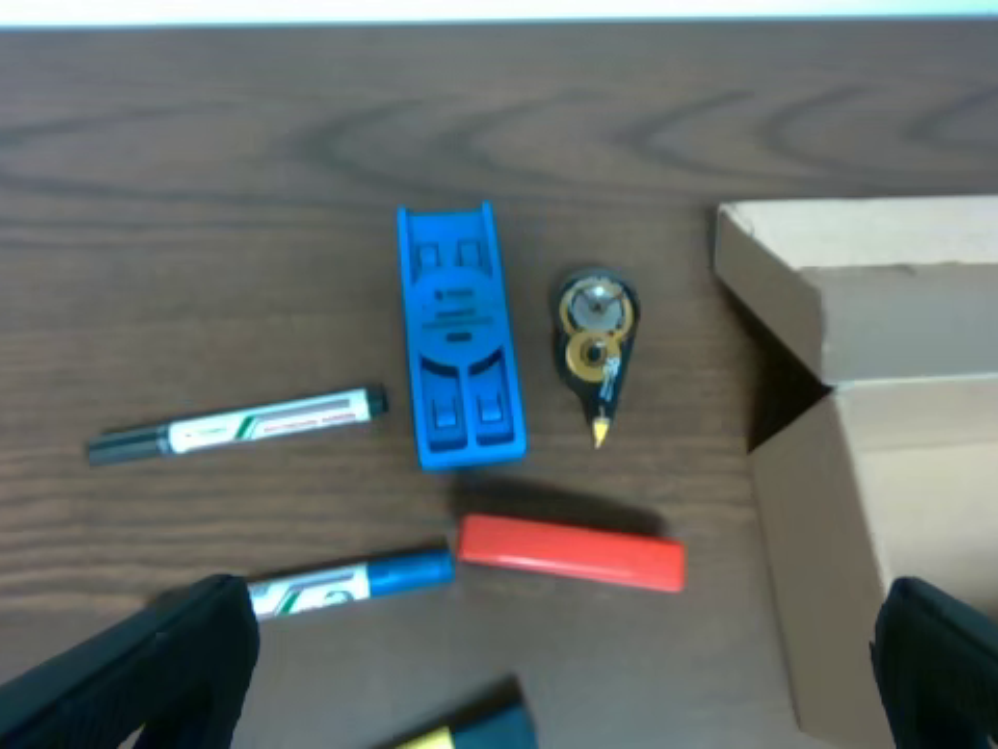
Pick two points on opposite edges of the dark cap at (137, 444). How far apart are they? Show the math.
Actual size: about 3.5 cm
Endpoints: (87, 453), (165, 440)
Apparent size = sqrt((165 - 87)^2 + (453 - 440)^2) = 79 px
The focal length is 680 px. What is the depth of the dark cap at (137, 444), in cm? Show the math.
Distance from the camera = focal length * actual size / apparent size = 680 * 3.5 / 79 = 30.1 cm
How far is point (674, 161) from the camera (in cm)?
42.3
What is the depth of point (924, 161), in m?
0.445
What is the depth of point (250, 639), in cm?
9.6
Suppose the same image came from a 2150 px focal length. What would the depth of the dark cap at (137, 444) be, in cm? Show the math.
Distance from the camera = focal length * actual size / apparent size = 2150 * 3.5 / 79 = 95.3 cm
